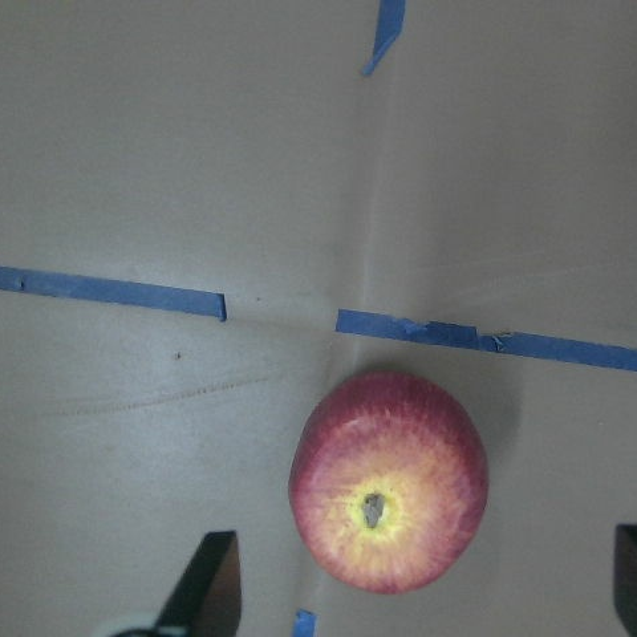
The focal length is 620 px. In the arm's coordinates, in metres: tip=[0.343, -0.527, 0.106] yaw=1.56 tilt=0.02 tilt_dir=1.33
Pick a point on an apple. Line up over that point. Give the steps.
Apple: at (388, 481)
Where the gripper would land: (412, 481)
Error right in the picture ≈ -0.008 m
Error up in the picture ≈ 0.000 m
Picture right, in the arm's axes = (cos(yaw), sin(yaw)) = (cos(1.56), sin(1.56)) = (0.011, 1.000)
Picture up, in the arm's axes = (-sin(yaw), cos(yaw)) = (-1.000, 0.011)
Move = error right * picture right + error up * picture up = -0.008 * (0.011, 1.000) + 0.000 * (-1.000, 0.011) = (0.000, -0.008) m
Goal = tip + move = (0.343, -0.527) + (0.000, -0.008) = (0.343, -0.535) m
Length of the move = sqrt(0.000^2 + (-0.008)^2) = 0.008 m
Lined up already (within 0.02 m)? 0.008 < 0.02, so yes
